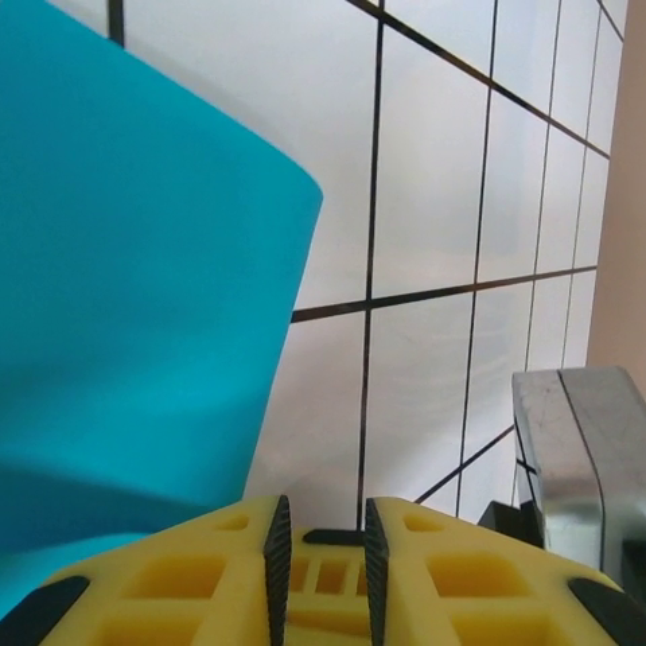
1. If I want the fingers aimed exactly at the teal paper seen at (102,261), how do I shift them without going forward? Answer in a sentence.
To face the teal paper seen at (102,261) head-on, the hand should translate 4.8 centimeters to the left and 3.5 centimeters up.
2. Approach-axis distance from fingertips to the teal paper seen at (102,261), please. Answer in a sentence.
The approach-axis offset between the TCP and the teal paper seen at (102,261) is 3.8 centimeters.
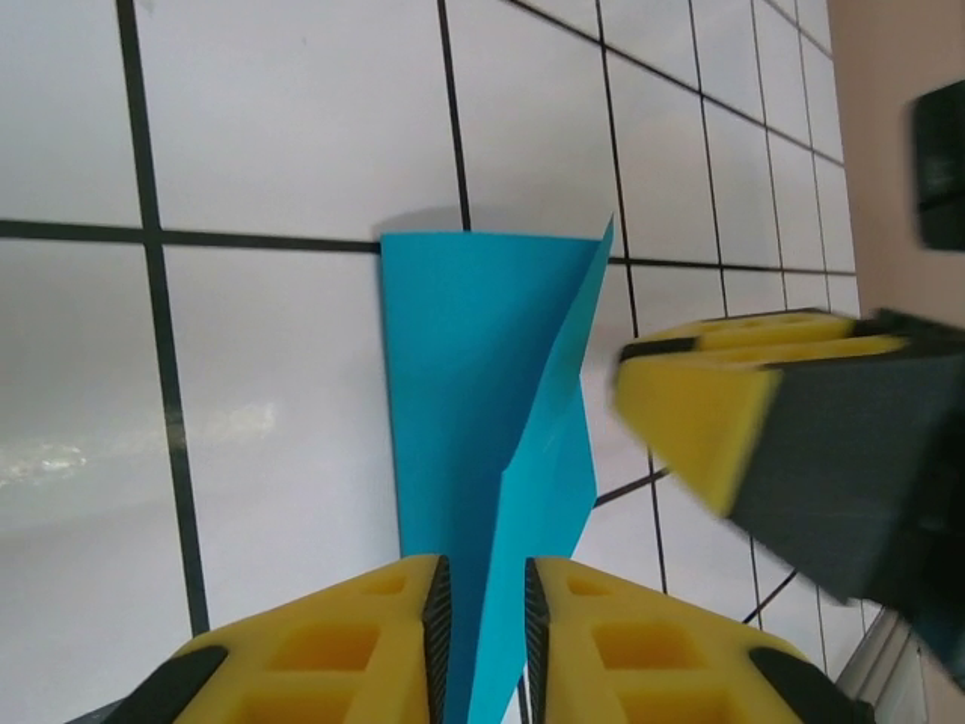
3. Approach-axis distance from fingertips to the teal paper seen at (487,309), please. Answer in a sentence.
The approach-axis offset between the TCP and the teal paper seen at (487,309) is 10.6 centimeters.
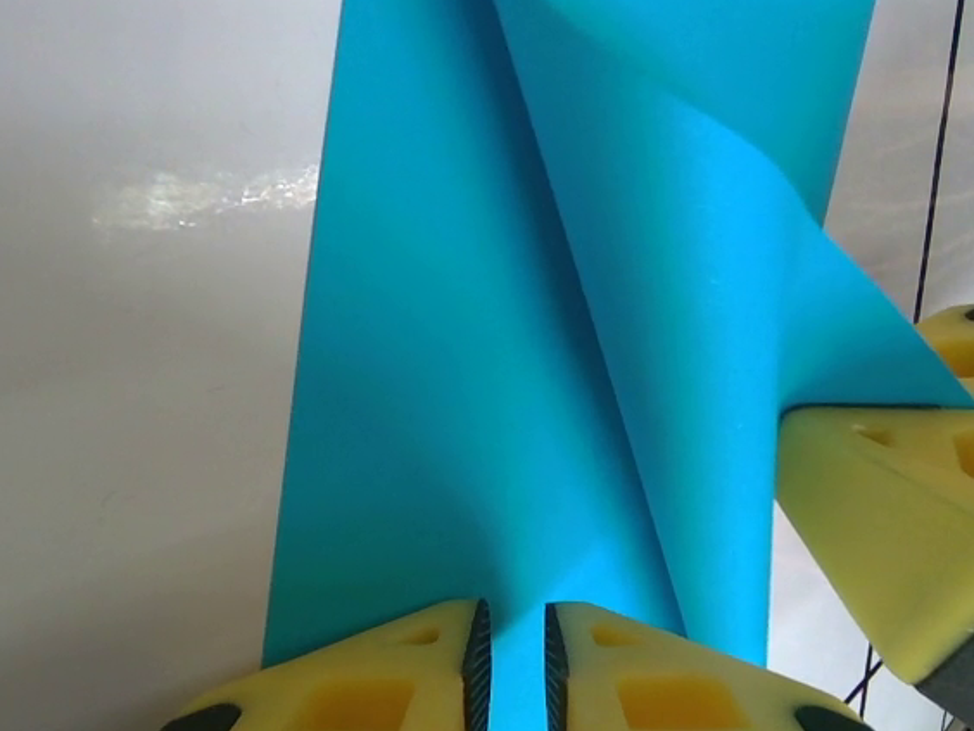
4. Approach-axis distance from fingertips to the teal sheet seen at (582,287), please. Answer in a sentence.
The approach-axis offset between the TCP and the teal sheet seen at (582,287) is 1.8 centimeters.
